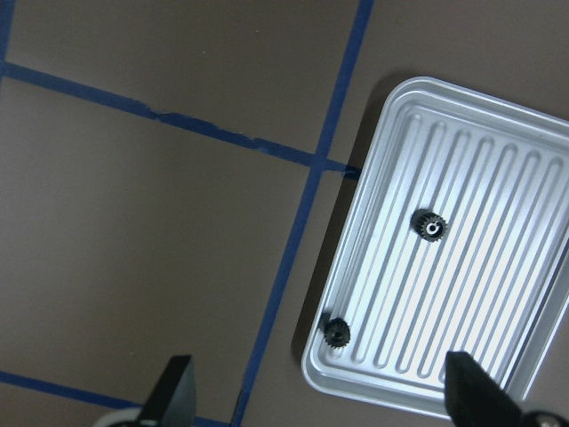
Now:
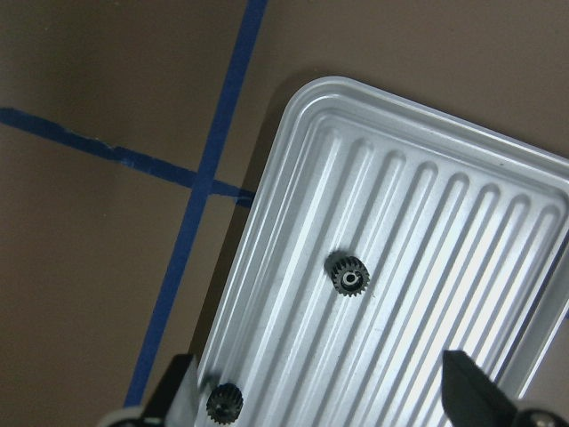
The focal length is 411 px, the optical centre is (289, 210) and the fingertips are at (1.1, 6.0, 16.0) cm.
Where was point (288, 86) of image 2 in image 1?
[383, 86]
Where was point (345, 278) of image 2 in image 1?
[428, 228]
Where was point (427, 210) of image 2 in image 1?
[486, 174]
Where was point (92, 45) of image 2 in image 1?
[239, 63]
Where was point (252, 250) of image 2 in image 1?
[356, 212]
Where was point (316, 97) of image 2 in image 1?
[404, 93]
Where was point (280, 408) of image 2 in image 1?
[377, 335]
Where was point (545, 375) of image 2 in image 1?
out of view
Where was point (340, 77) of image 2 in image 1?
[425, 77]
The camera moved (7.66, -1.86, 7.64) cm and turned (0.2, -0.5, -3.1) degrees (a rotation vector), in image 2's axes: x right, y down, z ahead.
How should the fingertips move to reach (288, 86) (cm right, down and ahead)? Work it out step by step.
Same point in image 1: (383, 86)
Lens distortion: small
Without the rotation = (383, 86) rotated by (-0.2, 0.5, 3.1) degrees = (393, 93)
Disparity in x = 393 − 288 = 105 px
Pixels from centre = 393 − 289 = 104 px
Depth = (focal length × move right − pixels from centre × move ahead) ÷ disparity = (411 × 7.66 − 104 × 7.64) ÷ 105 = (3148.26 − 794.56) ÷ 105 = 2353.7 ÷ 105 = 22.4 cm
Right of the camera = (x − centre x) × depth ÷ focal length = (288 − 289) × 22.4 ÷ 411 = -0.1 cm
Down from the camera = (y − centre y) × depth ÷ focal length = (86 − 210) × 22.4 ÷ 411 = -6.8 cm
Offset = (right, down, depth) − fingertips = (-0.1, -6.8, 22.4) − (1.1, 6.0, 16.0) = (-1.2, -12.8, 6.4) cm
Would the fingertips close on that exact spot? no
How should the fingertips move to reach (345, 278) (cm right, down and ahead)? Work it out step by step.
Same point in image 1: (428, 228)
Lens distortion: small
Without the rotation = (428, 228) rotated by (-0.2, 0.5, 3.1) degrees = (431, 237)
Disparity in x = 431 − 345 = 86 px
Pixels from centre = 431 − 289 = 142 px
Depth = (focal length × move right − pixels from centre × move ahead) ÷ disparity = (411 × 7.66 − 142 × 7.64) ÷ 86 = (3148.26 − 1084.88) ÷ 86 = 2063.38 ÷ 86 = 24.0 cm
Right of the camera = (x − centre x) × depth ÷ focal length = (345 − 289) × 24.0 ÷ 411 = 3.3 cm
Down from the camera = (y − centre y) × depth ÷ focal length = (278 − 210) × 24.0 ÷ 411 = 4.0 cm
Offset = (right, down, depth) − fingertips = (3.3, 4.0, 24.0) − (1.1, 6.0, 16.0) = (2.2, -2.0, 8.0) cm
Would the fingertips close on that exact spot? no
